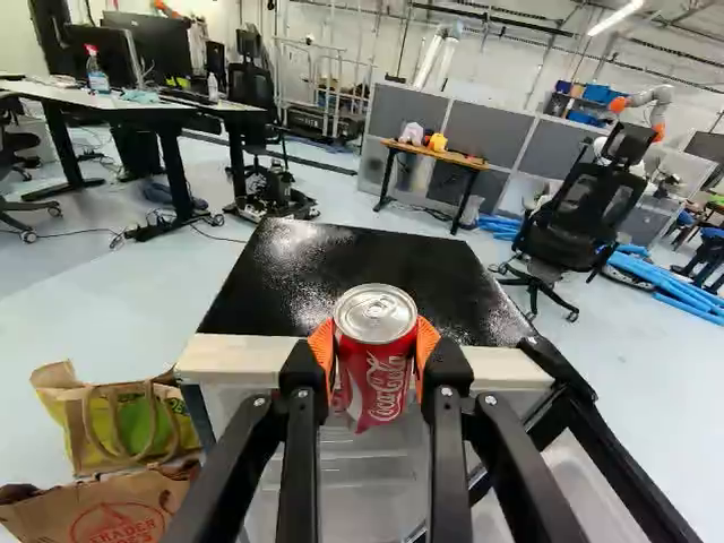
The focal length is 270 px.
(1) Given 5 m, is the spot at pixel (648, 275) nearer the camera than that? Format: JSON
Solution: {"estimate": true}
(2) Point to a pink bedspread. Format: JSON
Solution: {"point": null}
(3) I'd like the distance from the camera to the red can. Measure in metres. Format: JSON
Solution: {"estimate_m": 0.18}
